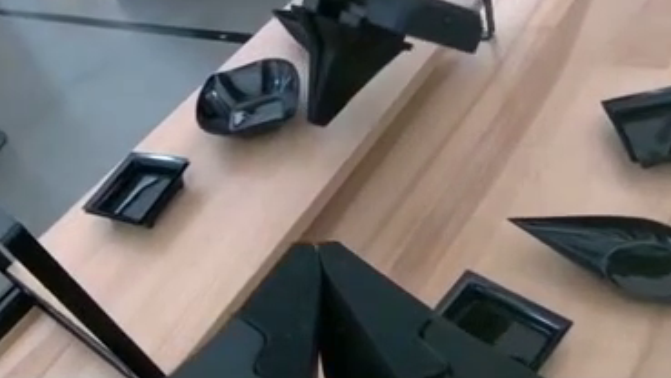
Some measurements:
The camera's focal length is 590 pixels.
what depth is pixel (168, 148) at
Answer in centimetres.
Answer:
The camera is 47.3 centimetres from pixel (168, 148).
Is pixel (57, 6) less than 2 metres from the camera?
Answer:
No
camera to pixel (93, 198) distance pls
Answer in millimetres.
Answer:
435 millimetres, roughly.
